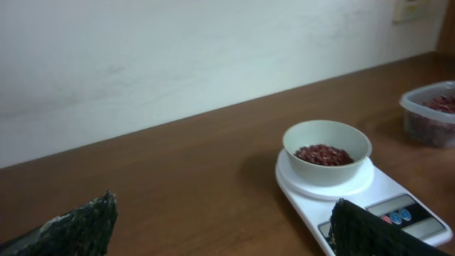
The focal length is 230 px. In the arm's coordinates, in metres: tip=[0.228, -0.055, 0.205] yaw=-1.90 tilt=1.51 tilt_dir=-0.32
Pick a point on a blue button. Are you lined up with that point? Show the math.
Blue button: at (405, 213)
Going straight down, the gripper lands: below the picture
Gap right in the picture: about 0.202 m
Gap up in the picture: about 0.138 m
Picture right, in the arm's axes = (cos(yaw), sin(yaw)) = (cos(-1.90), sin(-1.90)) = (-0.323, -0.946)
Picture up, in the arm's axes = (-sin(yaw), cos(yaw)) = (0.946, -0.323)
Move = gap right * picture right + gap up * picture up = 0.202 * (-0.323, -0.946) + 0.138 * (0.946, -0.323) = (0.065, -0.236) m
New position = tip + move = (0.228, -0.055) + (0.065, -0.236) = (0.293, -0.291) m
Length of the move = sqrt(0.065^2 + (-0.236)^2) = 0.245 m
Lined up (within 0.02 m)? 0.245 >= 0.02, so no
